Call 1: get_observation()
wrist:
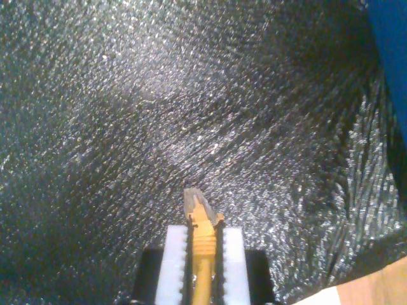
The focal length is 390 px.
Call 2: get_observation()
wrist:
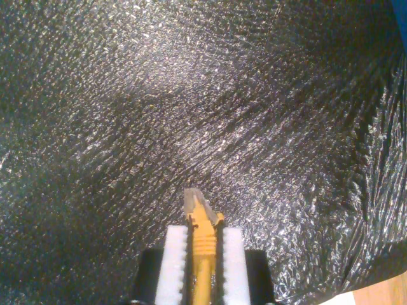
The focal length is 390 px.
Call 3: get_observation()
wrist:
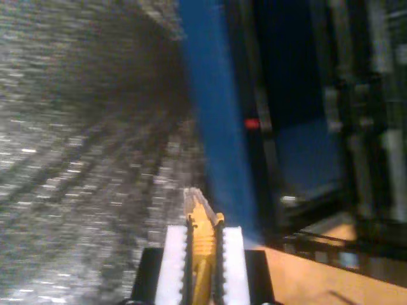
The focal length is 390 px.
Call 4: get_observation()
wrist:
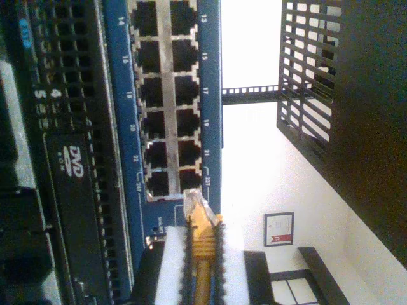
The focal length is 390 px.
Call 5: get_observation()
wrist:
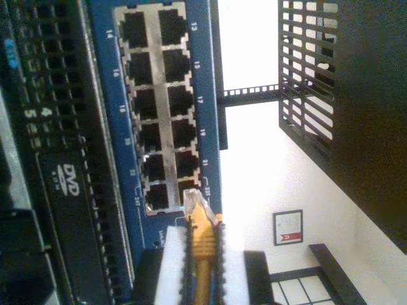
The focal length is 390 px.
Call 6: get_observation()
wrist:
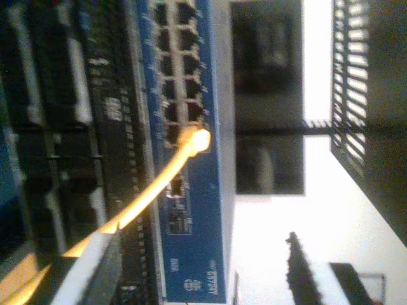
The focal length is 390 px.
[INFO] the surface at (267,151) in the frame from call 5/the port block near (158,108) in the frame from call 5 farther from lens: the surface at (267,151) in the frame from call 5
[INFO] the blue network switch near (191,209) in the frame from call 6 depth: 26.1 cm
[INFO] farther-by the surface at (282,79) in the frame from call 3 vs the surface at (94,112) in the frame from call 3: 11.8 cm
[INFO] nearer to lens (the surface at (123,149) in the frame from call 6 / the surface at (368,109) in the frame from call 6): the surface at (123,149) in the frame from call 6
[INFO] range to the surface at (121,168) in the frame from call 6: 24.4 cm
